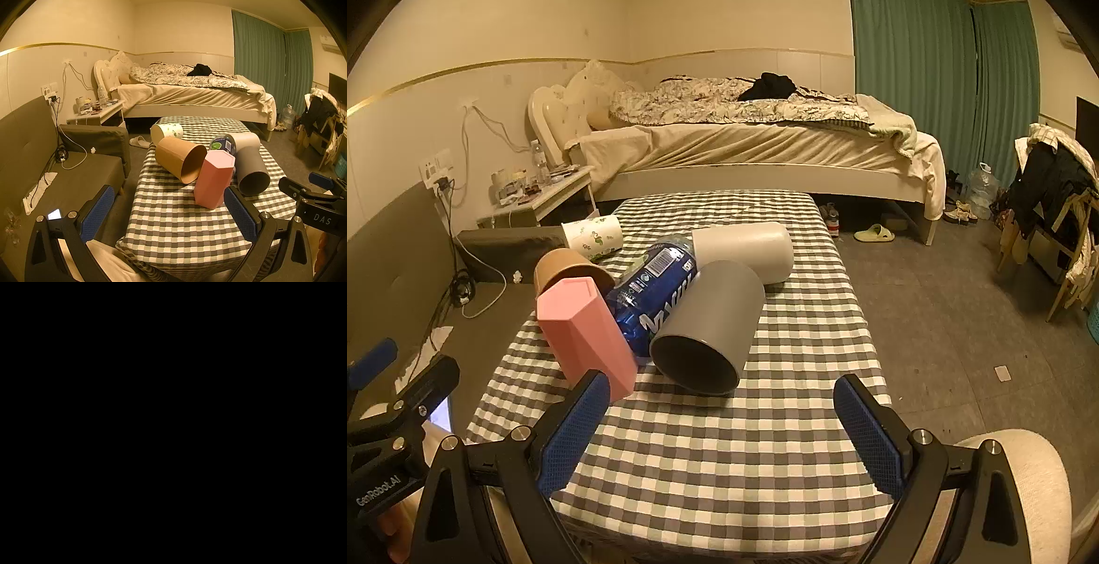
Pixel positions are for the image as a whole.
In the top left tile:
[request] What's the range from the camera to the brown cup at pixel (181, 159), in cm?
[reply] 23.7
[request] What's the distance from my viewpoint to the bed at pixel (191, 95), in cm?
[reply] 125.6
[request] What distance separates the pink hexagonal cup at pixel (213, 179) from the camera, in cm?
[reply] 19.0
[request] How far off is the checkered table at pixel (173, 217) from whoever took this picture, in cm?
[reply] 21.0
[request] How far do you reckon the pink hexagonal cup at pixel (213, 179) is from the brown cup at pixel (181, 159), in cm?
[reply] 7.0
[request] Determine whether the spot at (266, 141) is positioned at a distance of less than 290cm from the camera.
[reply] yes
